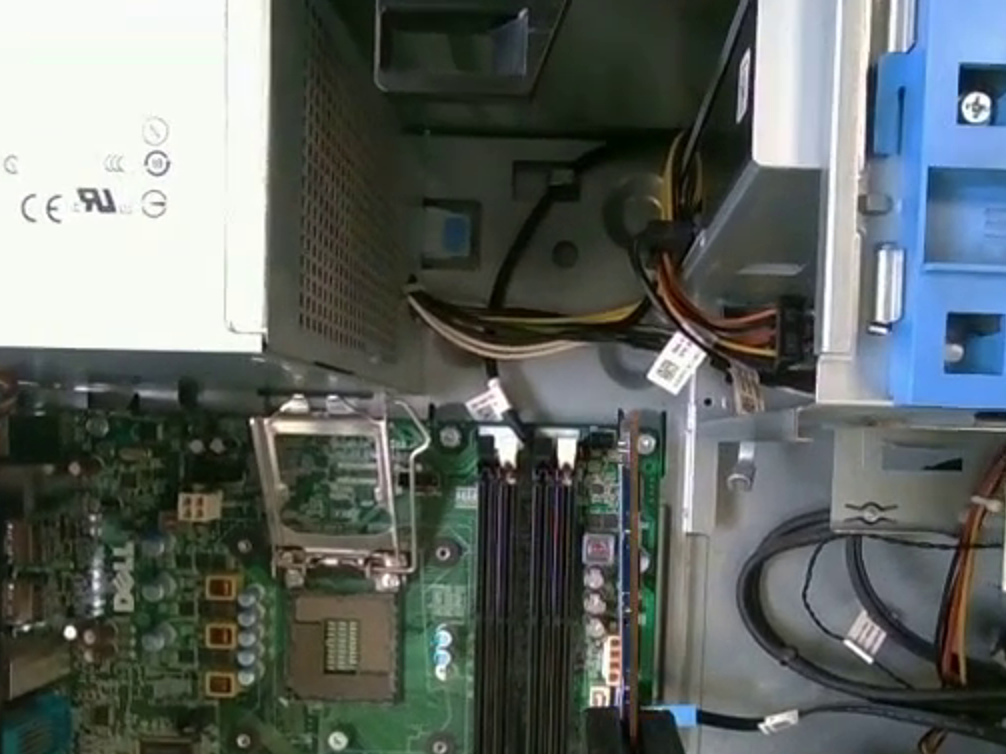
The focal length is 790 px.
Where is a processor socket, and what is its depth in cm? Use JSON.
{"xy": [339, 645], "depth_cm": 29.9}
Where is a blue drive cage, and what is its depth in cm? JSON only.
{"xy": [1005, 201], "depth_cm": 14.4}
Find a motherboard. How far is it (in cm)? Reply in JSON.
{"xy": [177, 663], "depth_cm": 30.0}
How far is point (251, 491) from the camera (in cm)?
29.6
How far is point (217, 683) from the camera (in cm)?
29.6
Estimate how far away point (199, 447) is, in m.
0.28
